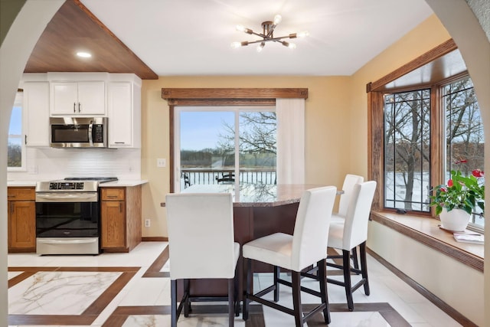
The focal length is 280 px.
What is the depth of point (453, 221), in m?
2.38
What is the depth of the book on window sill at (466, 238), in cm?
219.9
